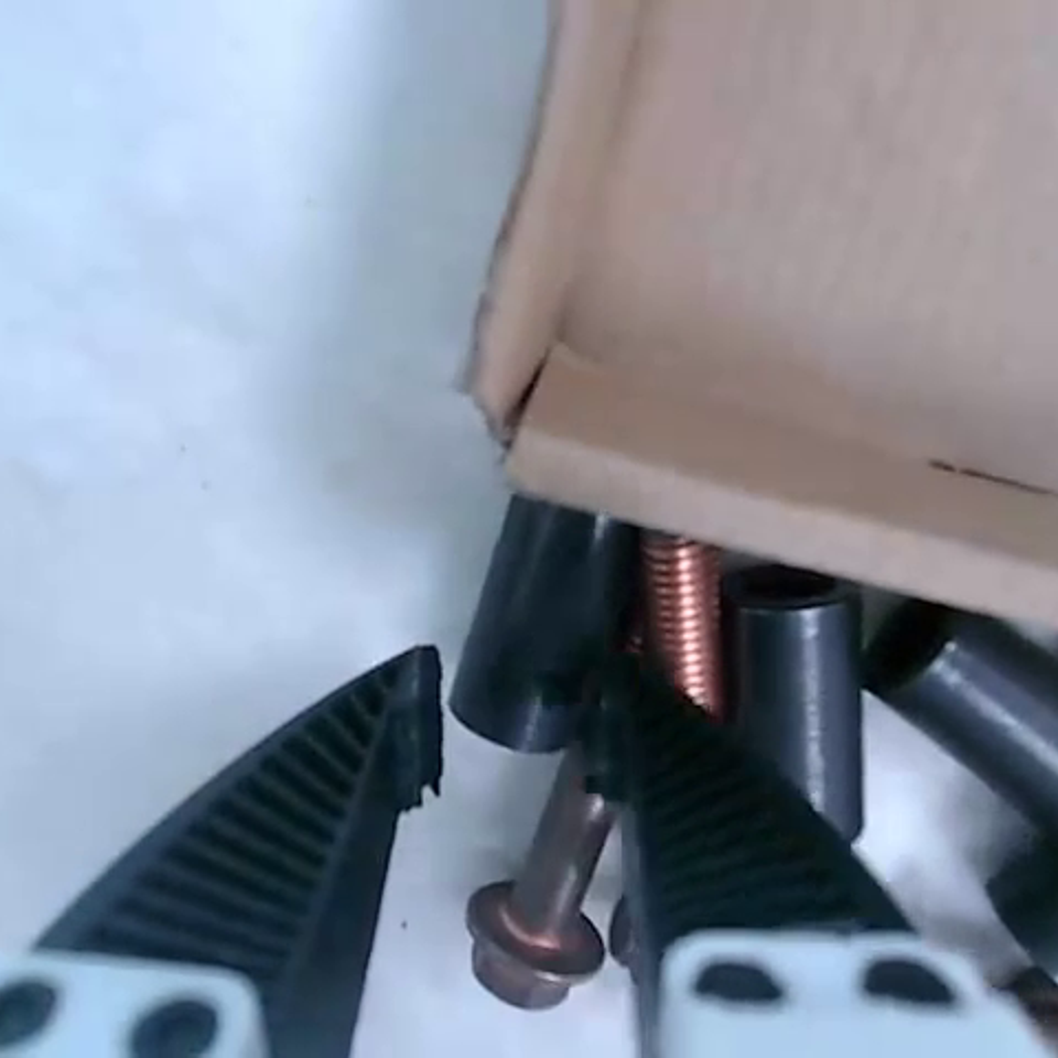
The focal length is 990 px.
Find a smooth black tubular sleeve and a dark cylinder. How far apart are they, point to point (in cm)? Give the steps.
Smooth black tubular sleeve: at (554, 605), depth ≈ 13.2 cm
Dark cylinder: at (975, 684), depth ≈ 13.0 cm
Difference across the image ≈ 5.6 cm
Depth difference = 13.2 - 13.0 = 0.2 cm
Straight-line distance = sqrt(difference across the image^2 + depth difference^2) = sqrt(5.6^2 + 0.2^2) = 5.6 cm
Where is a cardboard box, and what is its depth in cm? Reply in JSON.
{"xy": [843, 307], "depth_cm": 13.2}
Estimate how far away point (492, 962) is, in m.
0.152
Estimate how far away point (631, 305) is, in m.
0.134
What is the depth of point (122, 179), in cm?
13.9
